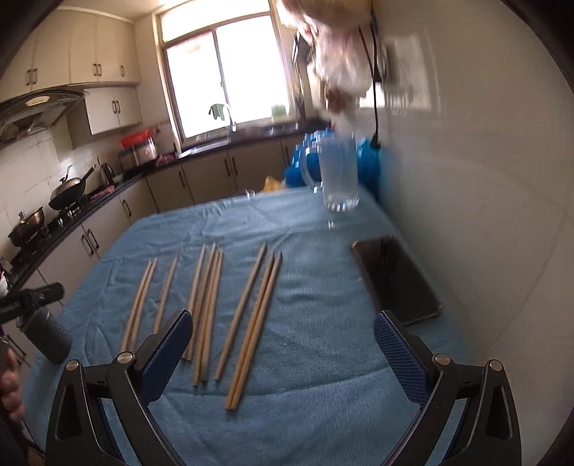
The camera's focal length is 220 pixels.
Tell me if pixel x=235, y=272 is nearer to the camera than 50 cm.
yep
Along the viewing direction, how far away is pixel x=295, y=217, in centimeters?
about 44.8 cm
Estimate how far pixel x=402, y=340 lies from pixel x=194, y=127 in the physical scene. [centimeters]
about 234.7 cm
